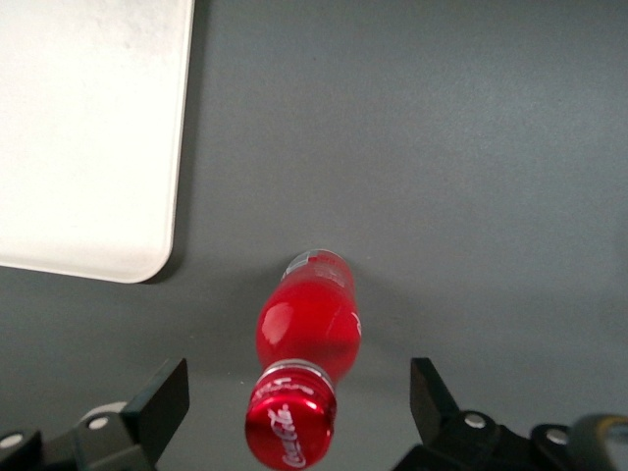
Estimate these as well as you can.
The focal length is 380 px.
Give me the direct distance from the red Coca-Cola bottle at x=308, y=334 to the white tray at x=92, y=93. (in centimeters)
About 25 centimetres

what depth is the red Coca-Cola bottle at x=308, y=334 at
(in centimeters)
About 16 centimetres

